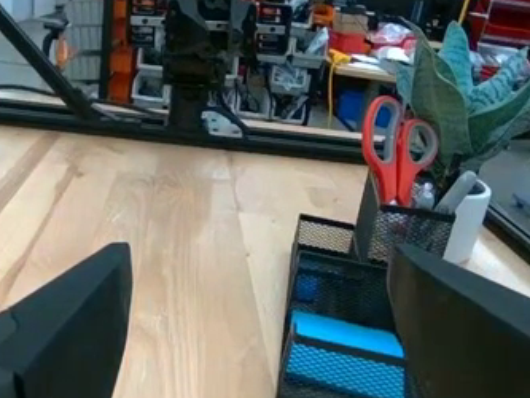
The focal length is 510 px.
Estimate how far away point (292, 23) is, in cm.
219.0
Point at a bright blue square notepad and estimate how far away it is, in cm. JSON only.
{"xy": [349, 373], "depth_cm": 32.6}
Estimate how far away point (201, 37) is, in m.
0.535
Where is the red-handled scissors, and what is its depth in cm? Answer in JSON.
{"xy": [405, 159], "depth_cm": 42.6}
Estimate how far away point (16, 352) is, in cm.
6.1
